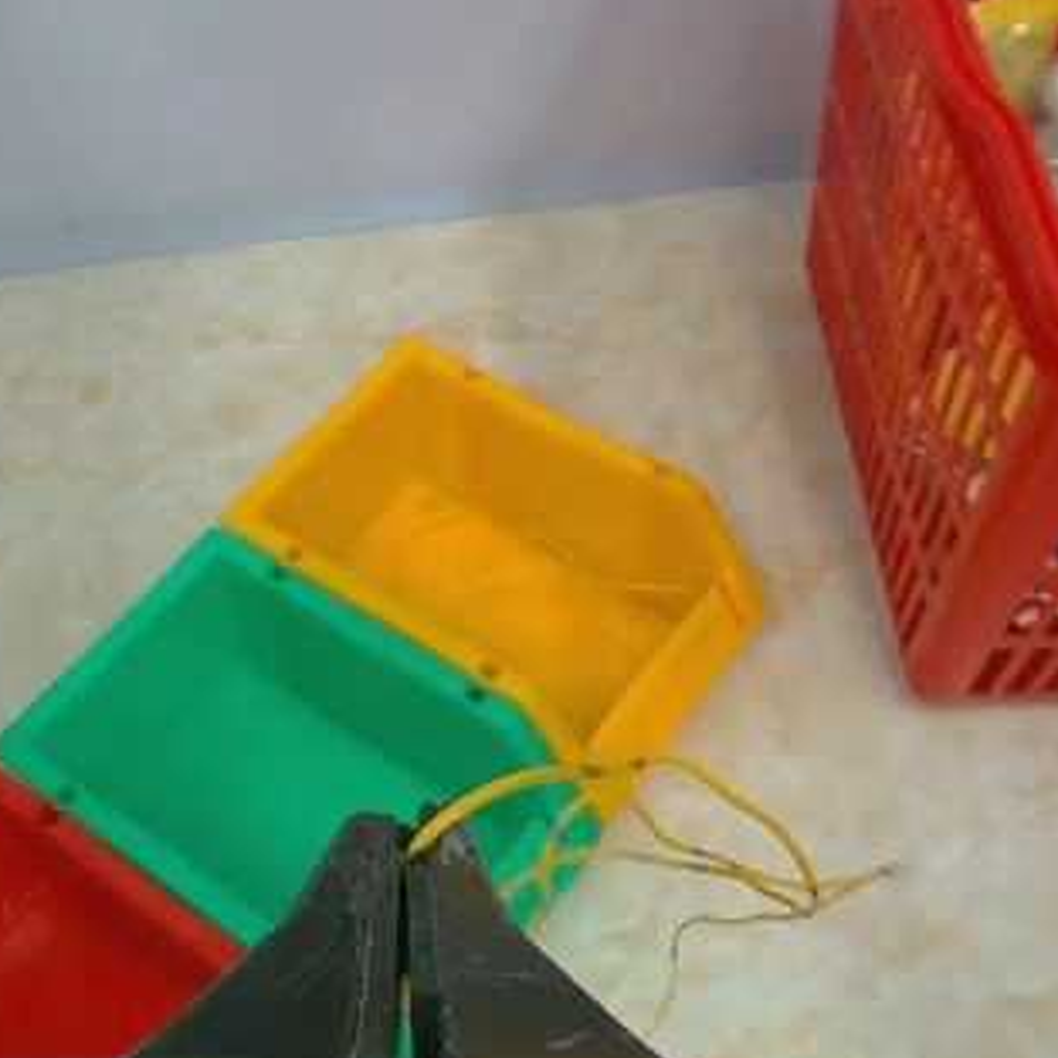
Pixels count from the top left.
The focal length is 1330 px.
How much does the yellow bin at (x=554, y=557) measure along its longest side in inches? 7.2 in
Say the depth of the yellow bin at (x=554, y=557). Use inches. 22.7 in
